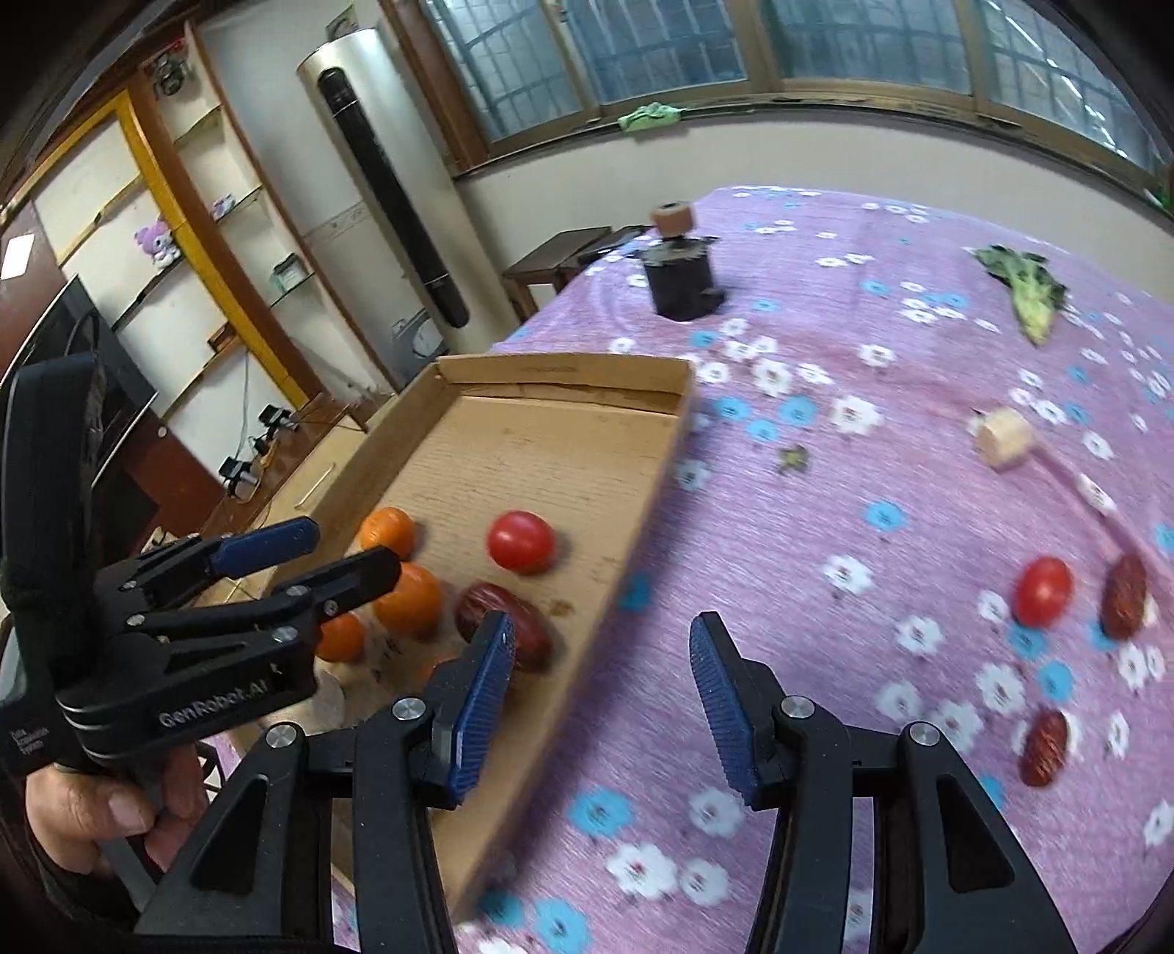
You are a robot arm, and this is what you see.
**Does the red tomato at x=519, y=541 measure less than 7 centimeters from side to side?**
yes

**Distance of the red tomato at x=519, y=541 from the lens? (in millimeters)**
207 millimeters

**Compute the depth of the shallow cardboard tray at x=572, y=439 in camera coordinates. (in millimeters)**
276 millimeters

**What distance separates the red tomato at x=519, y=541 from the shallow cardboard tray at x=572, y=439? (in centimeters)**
9 centimeters

